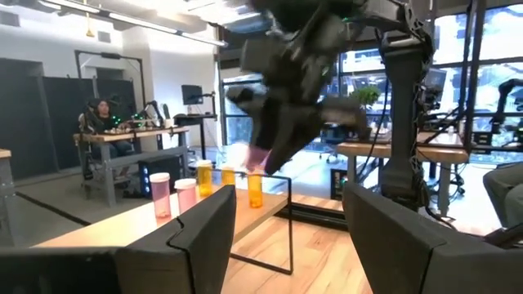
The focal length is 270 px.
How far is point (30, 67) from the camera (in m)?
3.381
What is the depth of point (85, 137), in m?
3.105
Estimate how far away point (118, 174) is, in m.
3.323
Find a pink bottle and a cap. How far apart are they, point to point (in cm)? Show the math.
Pink bottle: pixel (158, 179), depth ≈ 37.1 cm
Cap: pixel (184, 184), depth ≈ 33.7 cm
Offset across the image ≈ 4.6 cm
Depth offset = 37.1 - 33.7 = 3.4 cm
Distance = √(offset across the image² + depth offset²) = √(4.6² + 3.4²) = 5.7 cm
